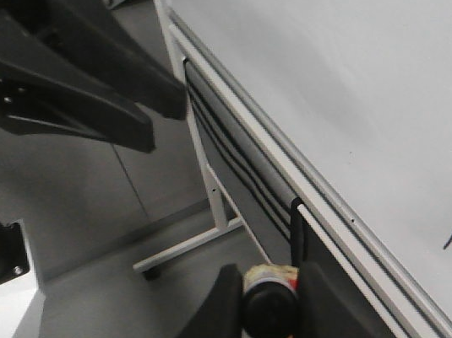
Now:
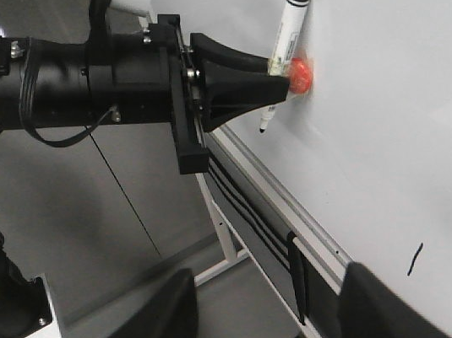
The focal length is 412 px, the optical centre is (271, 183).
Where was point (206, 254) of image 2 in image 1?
[196, 220]
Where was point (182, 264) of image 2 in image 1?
[171, 227]
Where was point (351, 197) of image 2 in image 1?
[383, 155]
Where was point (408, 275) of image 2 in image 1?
[444, 248]
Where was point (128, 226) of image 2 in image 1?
[117, 184]
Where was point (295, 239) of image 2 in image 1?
[300, 207]
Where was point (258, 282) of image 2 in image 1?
[247, 253]
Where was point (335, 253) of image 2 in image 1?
[350, 221]
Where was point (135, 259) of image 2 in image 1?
[122, 219]
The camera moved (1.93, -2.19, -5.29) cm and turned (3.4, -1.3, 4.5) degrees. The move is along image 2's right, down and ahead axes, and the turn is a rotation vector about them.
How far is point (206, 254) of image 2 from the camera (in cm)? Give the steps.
In image 1: (196, 220)
Lens distortion: small
Corrected for the turn = (196, 220) rotated by (-3.4, 1.3, -4.5) degrees = (209, 250)
Parallax in y = 250 − 254 = -4 px, too small to triangulate
Depth by eye ≈ 142.6 cm
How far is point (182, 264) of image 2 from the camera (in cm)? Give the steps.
In image 1: (171, 227)
Lens distortion: small
Corrected for the turn = (171, 227) rotated by (-3.4, 1.3, -4.5) degrees = (185, 259)
Parallax in y = 259 − 264 = -5 px, too small to triangulate
Depth by eye ≈ 141.6 cm
